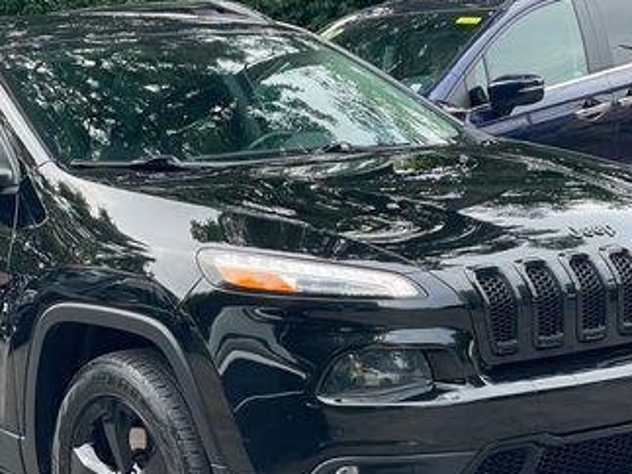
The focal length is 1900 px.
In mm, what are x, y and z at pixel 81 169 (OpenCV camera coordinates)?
(-688, -198, 5541)

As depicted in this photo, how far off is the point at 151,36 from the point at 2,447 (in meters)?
1.54

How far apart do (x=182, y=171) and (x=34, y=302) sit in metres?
0.59

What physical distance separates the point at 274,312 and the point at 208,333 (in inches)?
7.8

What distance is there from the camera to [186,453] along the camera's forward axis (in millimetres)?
4853

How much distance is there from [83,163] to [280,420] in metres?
1.28

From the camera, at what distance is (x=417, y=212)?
5.13 metres

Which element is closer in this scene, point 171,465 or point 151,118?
point 171,465

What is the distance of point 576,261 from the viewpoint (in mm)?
4900

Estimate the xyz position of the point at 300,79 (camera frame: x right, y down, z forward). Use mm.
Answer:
(-53, -529, 6390)

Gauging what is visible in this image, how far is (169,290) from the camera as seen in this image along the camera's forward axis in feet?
16.2

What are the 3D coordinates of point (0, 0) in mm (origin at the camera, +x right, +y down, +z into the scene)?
(-3341, -2503, 20058)

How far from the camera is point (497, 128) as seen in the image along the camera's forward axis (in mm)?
10920

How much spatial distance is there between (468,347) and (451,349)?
0.16 feet

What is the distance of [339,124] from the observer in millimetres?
6198

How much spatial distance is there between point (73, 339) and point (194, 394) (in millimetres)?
690

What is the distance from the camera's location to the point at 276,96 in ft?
20.3

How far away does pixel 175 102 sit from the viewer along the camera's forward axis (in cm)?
598

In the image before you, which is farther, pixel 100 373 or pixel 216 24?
pixel 216 24

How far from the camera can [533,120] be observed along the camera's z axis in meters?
11.0

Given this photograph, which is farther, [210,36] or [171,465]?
[210,36]
